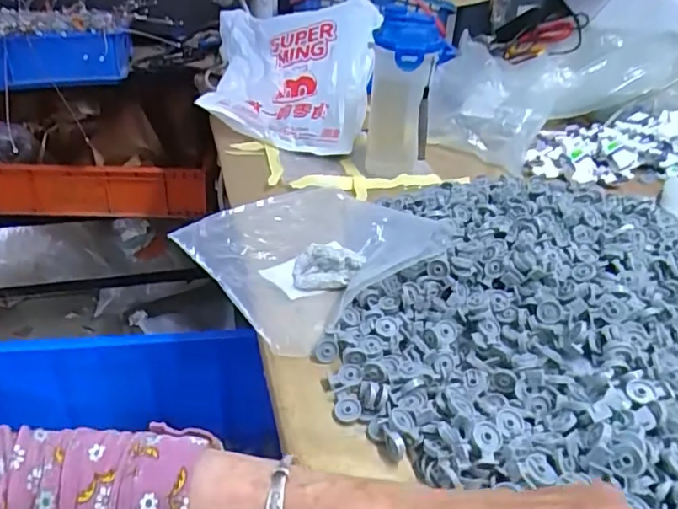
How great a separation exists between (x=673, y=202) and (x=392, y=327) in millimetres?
430

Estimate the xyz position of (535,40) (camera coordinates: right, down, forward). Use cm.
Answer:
(33.0, -36.1, 96.9)

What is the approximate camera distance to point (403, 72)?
65.1 centimetres

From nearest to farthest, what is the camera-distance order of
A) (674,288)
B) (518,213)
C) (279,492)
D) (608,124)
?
(279,492) < (674,288) < (518,213) < (608,124)

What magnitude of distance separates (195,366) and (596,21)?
0.835 metres

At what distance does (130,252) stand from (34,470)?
4.388 ft

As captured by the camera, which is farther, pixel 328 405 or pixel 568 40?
pixel 568 40

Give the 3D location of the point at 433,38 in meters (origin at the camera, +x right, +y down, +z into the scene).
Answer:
(0.106, -0.244, 0.643)

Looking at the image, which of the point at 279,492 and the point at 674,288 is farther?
the point at 674,288

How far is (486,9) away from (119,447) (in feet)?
3.263

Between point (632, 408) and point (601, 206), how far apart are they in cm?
26.1

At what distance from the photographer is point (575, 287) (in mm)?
503

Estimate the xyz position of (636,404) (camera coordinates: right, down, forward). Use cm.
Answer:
(20.6, 10.4, 40.3)

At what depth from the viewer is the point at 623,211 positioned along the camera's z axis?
59.6 cm

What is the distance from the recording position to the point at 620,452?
0.352 meters

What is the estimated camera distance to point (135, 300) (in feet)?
4.941

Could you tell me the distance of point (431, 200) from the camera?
620 mm

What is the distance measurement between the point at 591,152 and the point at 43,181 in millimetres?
1045

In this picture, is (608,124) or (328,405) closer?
(328,405)

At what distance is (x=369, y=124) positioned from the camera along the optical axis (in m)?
0.803

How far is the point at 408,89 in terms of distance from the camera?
0.667 m

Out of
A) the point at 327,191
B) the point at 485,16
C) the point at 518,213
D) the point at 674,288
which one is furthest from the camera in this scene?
the point at 485,16

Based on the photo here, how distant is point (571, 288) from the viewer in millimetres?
503
